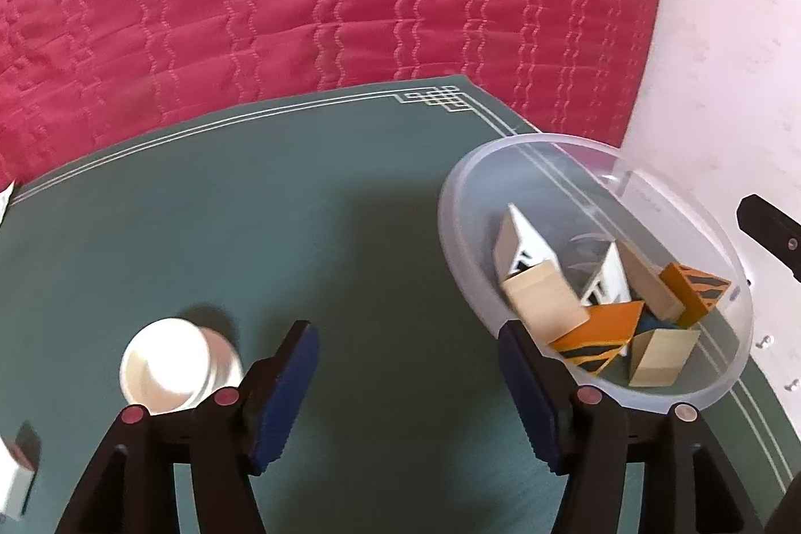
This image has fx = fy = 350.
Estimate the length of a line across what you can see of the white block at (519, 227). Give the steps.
Physical size ≈ 3.3 cm
Opposite edges: (515, 206), (527, 268)
Apparent size = √((527 − 515)² + (268 − 206)²) = 63 px
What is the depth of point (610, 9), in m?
0.460
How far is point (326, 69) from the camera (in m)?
0.380
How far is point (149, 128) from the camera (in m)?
0.316
